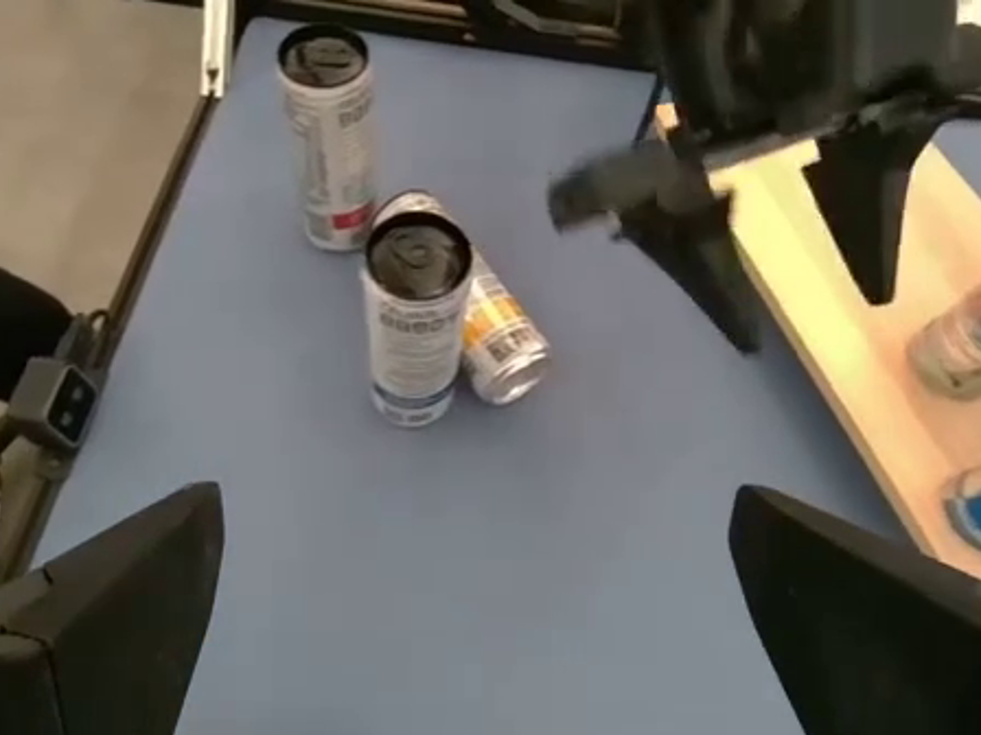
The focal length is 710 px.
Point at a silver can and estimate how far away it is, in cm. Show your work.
Location: (419, 243)
Opposite edges: (366, 319), (463, 319)
Size in pixels = 463 - 366 = 97 px
Physical size ≈ 4.9 cm
Distance from the camera = focal length · physical size / size in pixels = 710 · 4.9 / 97 = 35.9 cm
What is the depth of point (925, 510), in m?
0.419
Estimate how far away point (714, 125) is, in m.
0.279
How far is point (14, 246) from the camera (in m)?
1.552
